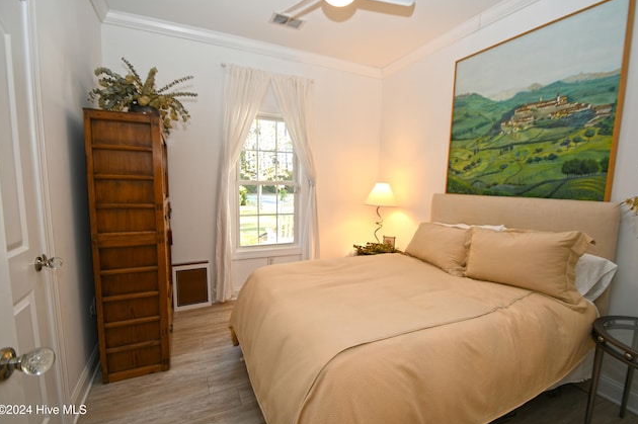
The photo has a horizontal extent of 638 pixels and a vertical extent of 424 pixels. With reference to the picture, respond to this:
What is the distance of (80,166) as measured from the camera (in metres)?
2.01

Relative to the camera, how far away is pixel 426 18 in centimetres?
264

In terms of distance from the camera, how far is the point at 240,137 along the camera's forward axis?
3.11 metres

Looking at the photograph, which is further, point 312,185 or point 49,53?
point 312,185

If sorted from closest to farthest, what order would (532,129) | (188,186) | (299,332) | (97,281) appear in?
(299,332), (97,281), (532,129), (188,186)

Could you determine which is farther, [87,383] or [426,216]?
[426,216]

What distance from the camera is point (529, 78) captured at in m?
2.26

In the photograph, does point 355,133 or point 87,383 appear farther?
point 355,133

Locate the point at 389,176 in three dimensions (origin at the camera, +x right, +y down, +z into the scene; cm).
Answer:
(97, -49, 378)

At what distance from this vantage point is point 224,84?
3.07m

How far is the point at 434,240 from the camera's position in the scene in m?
2.39

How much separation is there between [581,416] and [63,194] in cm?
344

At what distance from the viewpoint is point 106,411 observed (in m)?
1.66

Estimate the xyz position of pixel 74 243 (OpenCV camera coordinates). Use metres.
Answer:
(-1.62, 0.21, 1.82)

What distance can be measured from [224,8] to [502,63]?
2.58 metres

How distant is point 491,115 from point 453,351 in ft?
7.34

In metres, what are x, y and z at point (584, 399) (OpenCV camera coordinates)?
(1.75, 1.23, 1.78)

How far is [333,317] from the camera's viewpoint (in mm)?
1385

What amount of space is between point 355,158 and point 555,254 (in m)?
2.57

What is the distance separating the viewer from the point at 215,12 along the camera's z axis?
2620 millimetres

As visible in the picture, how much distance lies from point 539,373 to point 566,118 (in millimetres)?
1803

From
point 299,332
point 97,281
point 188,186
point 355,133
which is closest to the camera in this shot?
point 299,332

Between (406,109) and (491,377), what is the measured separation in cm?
304
